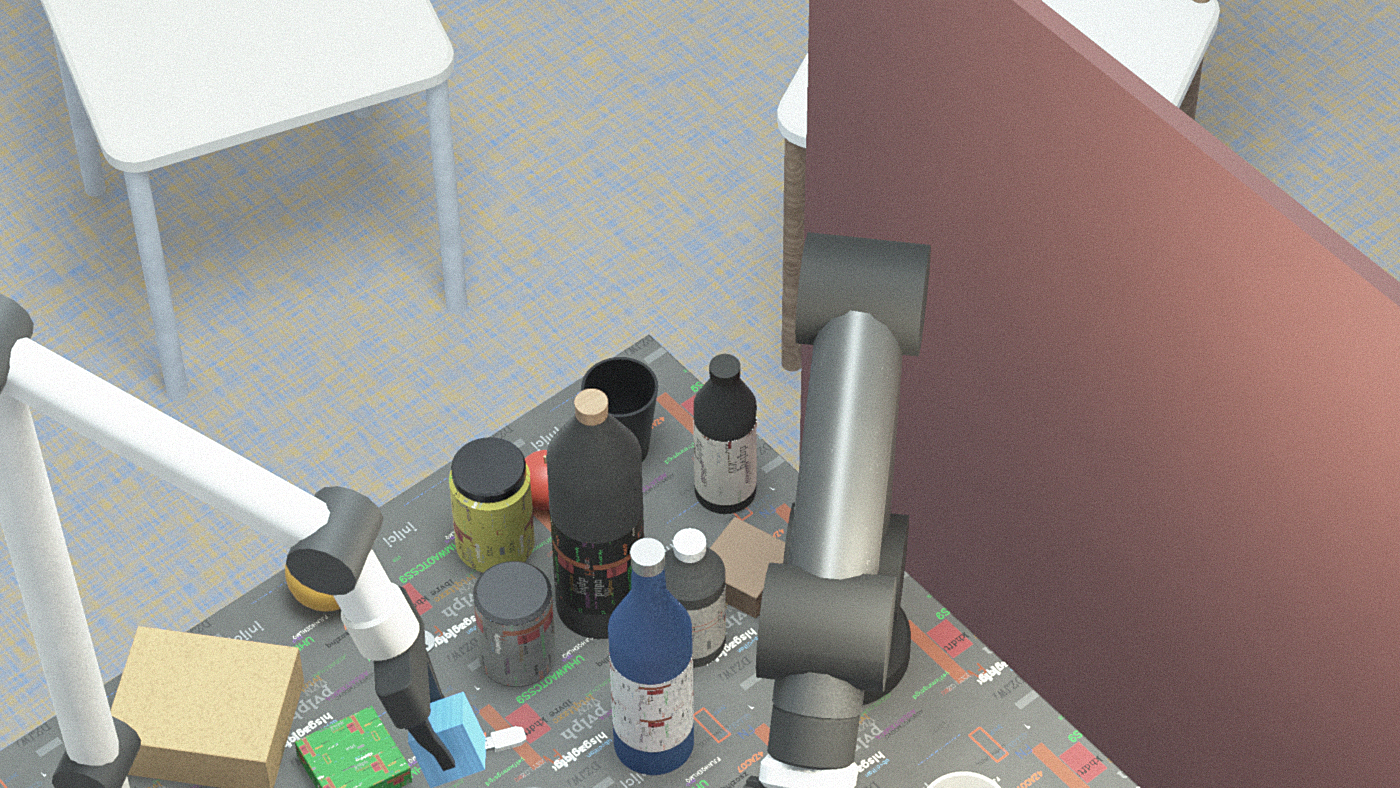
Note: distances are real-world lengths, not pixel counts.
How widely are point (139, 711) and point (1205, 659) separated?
105.8cm

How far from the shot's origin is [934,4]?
3.39 metres

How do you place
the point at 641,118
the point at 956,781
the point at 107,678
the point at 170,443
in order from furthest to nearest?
1. the point at 641,118
2. the point at 107,678
3. the point at 956,781
4. the point at 170,443

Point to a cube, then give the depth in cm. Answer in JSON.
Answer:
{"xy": [456, 739], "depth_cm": 296.3}

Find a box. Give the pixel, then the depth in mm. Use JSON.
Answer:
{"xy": [209, 707], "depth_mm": 3390}

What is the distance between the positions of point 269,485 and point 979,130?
93.0 centimetres

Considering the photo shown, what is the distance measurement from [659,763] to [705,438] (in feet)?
1.08

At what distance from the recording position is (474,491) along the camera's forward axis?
345.6 cm

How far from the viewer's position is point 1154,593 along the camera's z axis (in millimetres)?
3650

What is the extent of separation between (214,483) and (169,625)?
167.6 centimetres

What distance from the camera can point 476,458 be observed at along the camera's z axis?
11.420 feet

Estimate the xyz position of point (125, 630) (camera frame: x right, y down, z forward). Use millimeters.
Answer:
(-700, 288, 4431)

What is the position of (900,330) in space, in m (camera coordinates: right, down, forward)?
(0.174, -0.055, 3.152)

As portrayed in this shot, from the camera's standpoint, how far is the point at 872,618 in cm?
303.9

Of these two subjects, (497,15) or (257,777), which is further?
(497,15)

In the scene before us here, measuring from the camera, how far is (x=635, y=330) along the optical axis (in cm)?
472.3

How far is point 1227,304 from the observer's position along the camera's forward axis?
3.26 meters

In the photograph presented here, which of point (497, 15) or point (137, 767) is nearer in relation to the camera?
point (137, 767)

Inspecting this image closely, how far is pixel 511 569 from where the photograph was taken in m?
3.42
